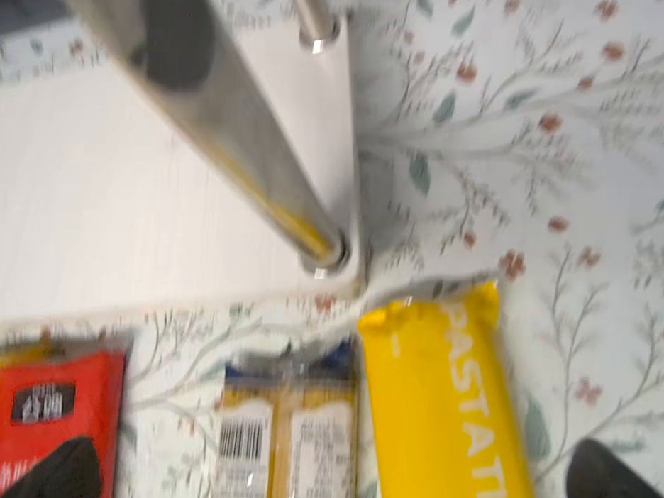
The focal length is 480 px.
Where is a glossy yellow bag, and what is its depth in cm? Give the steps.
Pixel: (450, 443)
Opposite edges: (380, 487), (526, 457)
Size in pixels = sqrt((526 - 380)**2 + (487 - 457)**2) = 149 px
Actual size ~ 8.1 cm
Depth = focal length * actual size / size in pixels = 480 * 8.1 / 149 = 26.1 cm
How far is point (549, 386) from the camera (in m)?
0.284
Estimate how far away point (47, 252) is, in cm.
32.2
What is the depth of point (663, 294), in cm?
28.7
